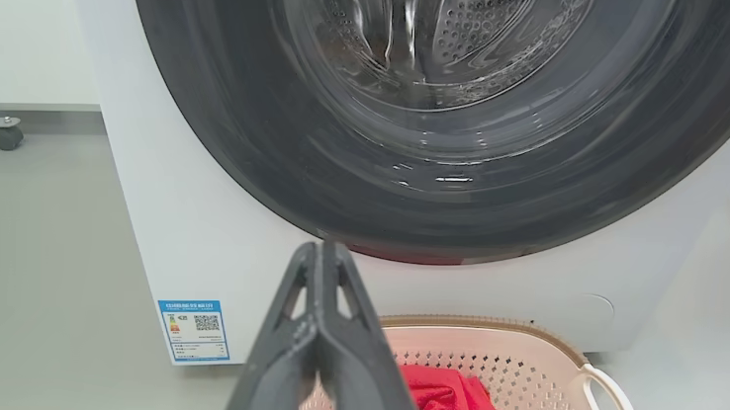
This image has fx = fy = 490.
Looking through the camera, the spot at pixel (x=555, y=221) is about 46.4 cm away.
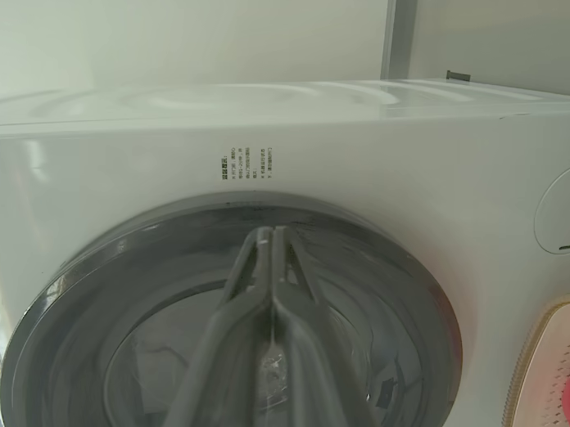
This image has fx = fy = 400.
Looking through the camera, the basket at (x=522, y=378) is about 46.8 cm away.
